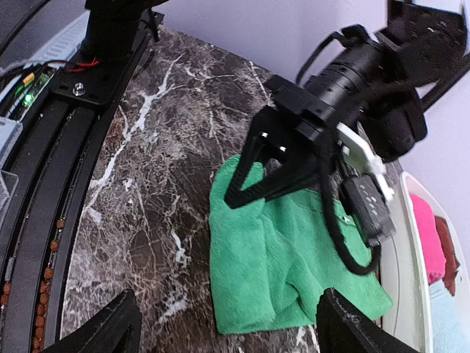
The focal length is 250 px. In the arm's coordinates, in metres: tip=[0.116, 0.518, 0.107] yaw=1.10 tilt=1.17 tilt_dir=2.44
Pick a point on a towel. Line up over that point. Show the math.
Towel: at (286, 273)
Where the gripper would land: (166, 319)
Error right in the picture ≈ 0.084 m
Error up in the picture ≈ 0.040 m
Picture right, in the arm's axes = (cos(yaw), sin(yaw)) = (cos(1.10), sin(1.10)) = (0.454, 0.891)
Picture up, in the arm's axes = (-sin(yaw), cos(yaw)) = (-0.891, 0.454)
Move = error right * picture right + error up * picture up = 0.084 * (0.454, 0.891) + 0.040 * (-0.891, 0.454) = (0.002, 0.093) m
New position = tip + move = (0.116, 0.518) + (0.002, 0.093) = (0.118, 0.611) m
Distance to move = sqrt(0.002^2 + 0.093^2) = 0.093 m
Lined up before moving (within 0.02 m)? 0.093 >= 0.02, so no
